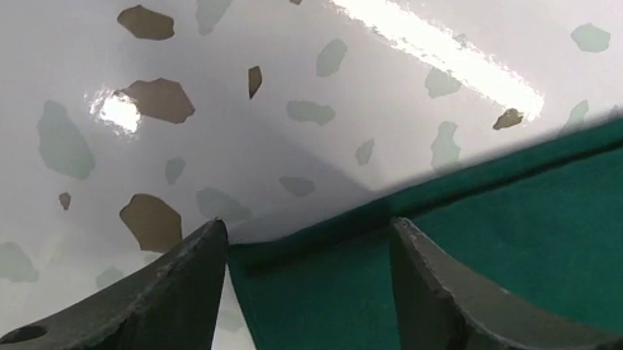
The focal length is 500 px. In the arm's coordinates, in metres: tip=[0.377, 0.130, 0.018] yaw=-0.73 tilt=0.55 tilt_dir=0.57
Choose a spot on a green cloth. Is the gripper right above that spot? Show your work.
Green cloth: pixel (603, 223)
Going straight down, the gripper lands at: (306, 216)
Offset right in the image ~ 0.106 m
Offset up in the image ~ -0.011 m
Image right, in the arm's axes = (cos(yaw), sin(yaw)) = (cos(-0.73), sin(-0.73)) = (0.745, -0.667)
Image up, in the arm's axes = (-sin(yaw), cos(yaw)) = (0.667, 0.745)
Move = offset right * image right + offset up * image up = 0.106 * (0.745, -0.667) + (-0.011) * (0.667, 0.745) = (0.072, -0.079) m
Target = tip + move = (0.377, 0.130) + (0.072, -0.079) = (0.449, 0.051) m
Distance to move = sqrt(0.072**2 + (-0.079)**2) = 0.107 m
Lined up (within 0.02 m)? 0.107 >= 0.02, so no
